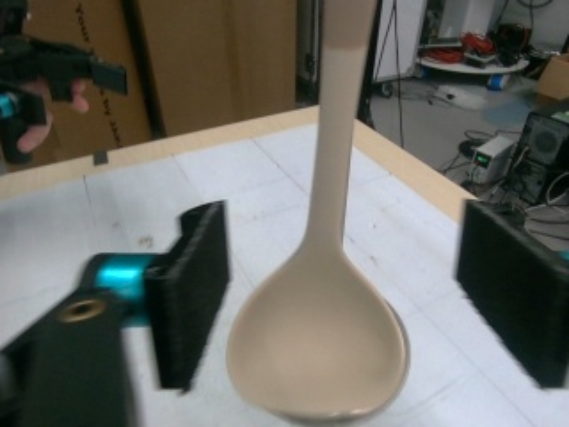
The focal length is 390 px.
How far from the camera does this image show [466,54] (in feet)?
9.073

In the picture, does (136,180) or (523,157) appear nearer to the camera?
(136,180)

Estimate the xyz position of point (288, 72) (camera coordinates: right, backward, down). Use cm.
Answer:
(2.6, -206.5, -75.6)

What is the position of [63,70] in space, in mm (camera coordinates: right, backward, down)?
(-203, -363, -132)

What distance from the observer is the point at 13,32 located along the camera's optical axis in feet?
1.176

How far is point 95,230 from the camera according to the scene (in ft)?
1.527

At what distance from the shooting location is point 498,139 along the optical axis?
1.740 metres

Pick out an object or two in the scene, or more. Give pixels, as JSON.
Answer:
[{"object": "ladle", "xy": [319, 347]}]

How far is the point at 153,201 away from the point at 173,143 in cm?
18.7

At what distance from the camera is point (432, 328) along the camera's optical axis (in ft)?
1.128

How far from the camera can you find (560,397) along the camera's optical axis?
0.290 m

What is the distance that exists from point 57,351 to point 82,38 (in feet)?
5.554

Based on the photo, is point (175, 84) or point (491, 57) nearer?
point (175, 84)

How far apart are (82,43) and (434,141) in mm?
1738

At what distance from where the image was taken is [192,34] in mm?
1680

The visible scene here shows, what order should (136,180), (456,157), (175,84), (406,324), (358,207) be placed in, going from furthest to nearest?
(456,157)
(175,84)
(136,180)
(358,207)
(406,324)

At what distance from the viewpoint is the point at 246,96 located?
1.990 meters

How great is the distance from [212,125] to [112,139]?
1.598ft
